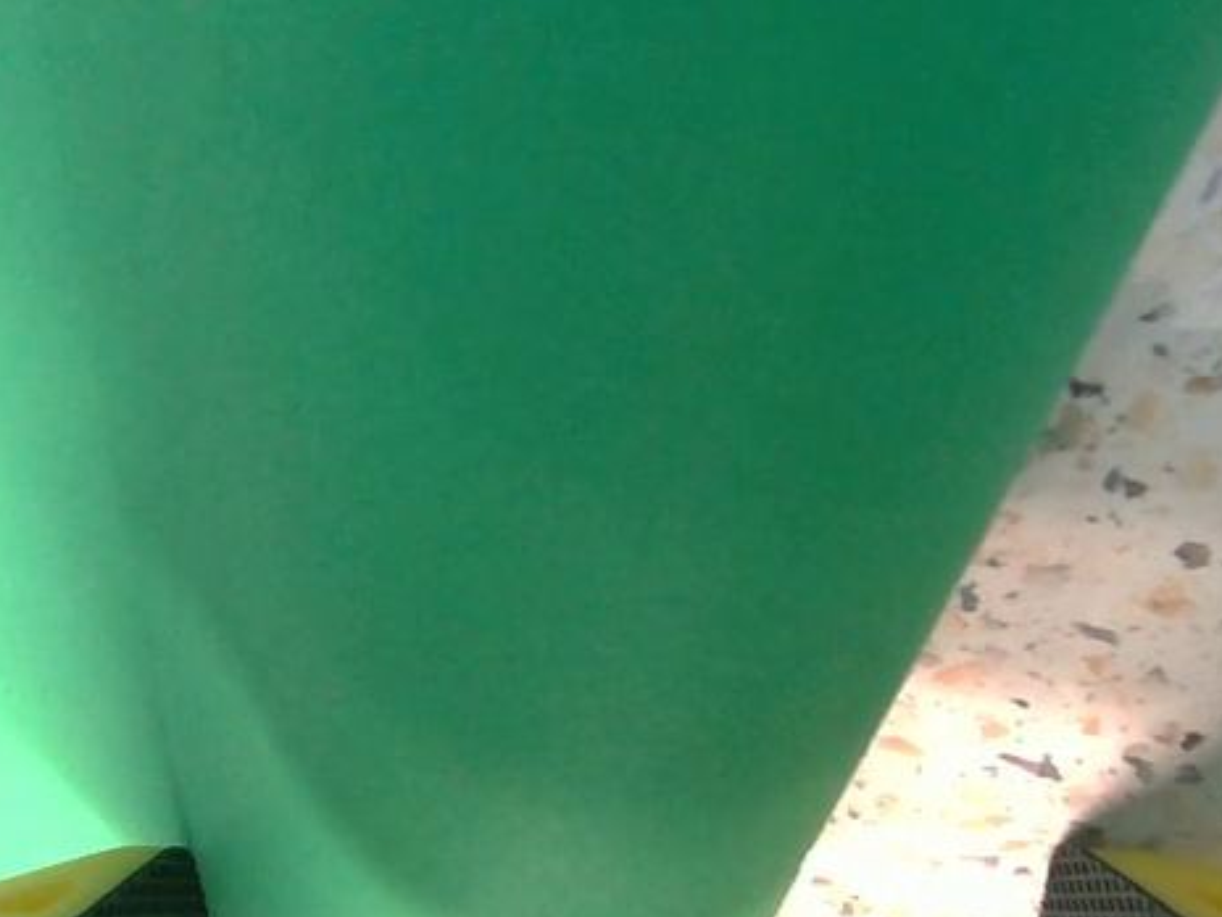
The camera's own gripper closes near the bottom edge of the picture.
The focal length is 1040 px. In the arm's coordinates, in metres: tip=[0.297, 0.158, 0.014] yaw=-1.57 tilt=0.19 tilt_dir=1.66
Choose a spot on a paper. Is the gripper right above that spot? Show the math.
Paper: at (554, 401)
Spot straight below the gripper: (625, 893)
Error right in the picture ~ -0.005 m
Error up in the picture ~ 0.047 m
Picture right, in the arm's axes = (cos(yaw), sin(yaw)) = (cos(-1.57), sin(-1.57)) = (0.001, -1.000)
Picture up, in the arm's axes = (-sin(yaw), cos(yaw)) = (1.000, 0.001)
Move = error right * picture right + error up * picture up = -0.005 * (0.001, -1.000) + 0.047 * (1.000, 0.001) = (0.047, 0.005) m
Goal = tip + move = (0.297, 0.158) + (0.047, 0.005) = (0.344, 0.163) m
Length of the move = sqrt(0.047**2 + 0.005**2) = 0.047 m
Lined up (within 0.02 m)? 0.047 >= 0.02, so no
